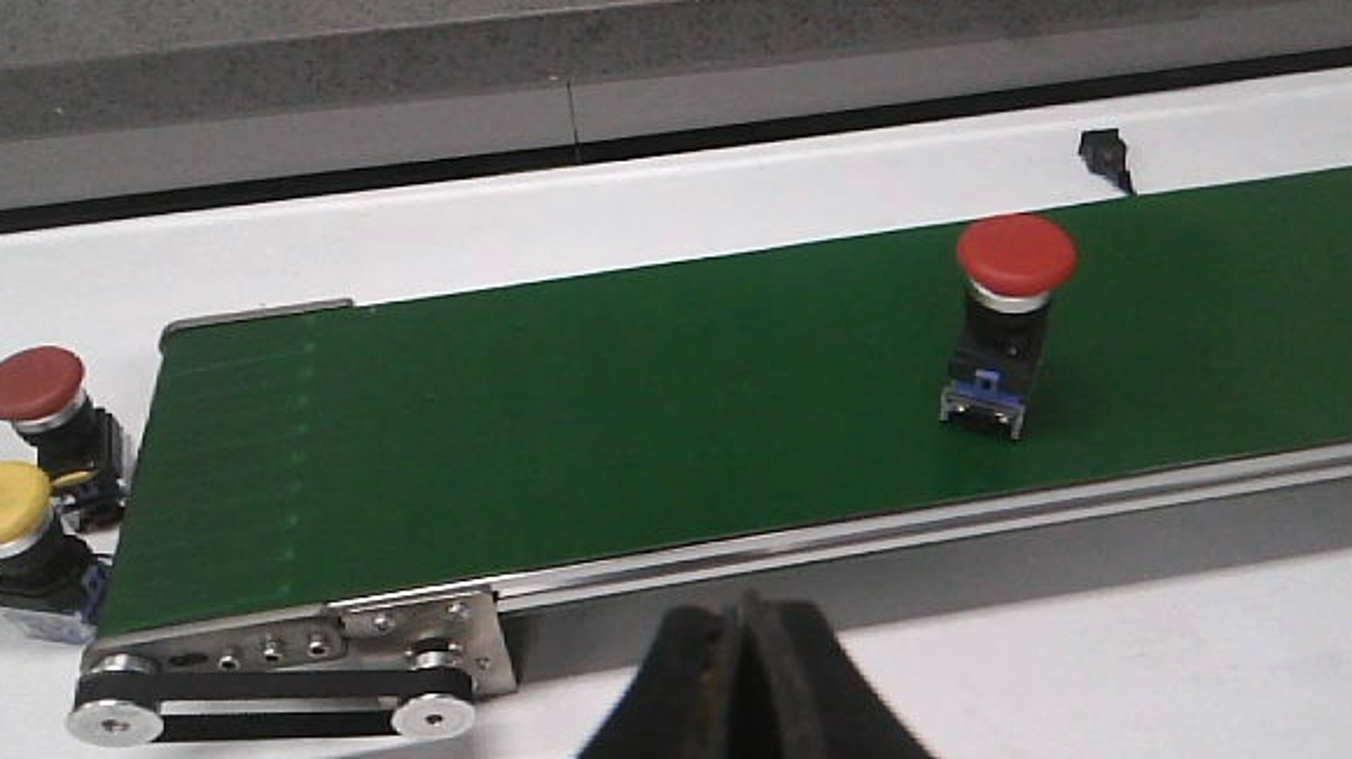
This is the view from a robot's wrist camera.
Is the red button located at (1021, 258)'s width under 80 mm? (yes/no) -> Yes
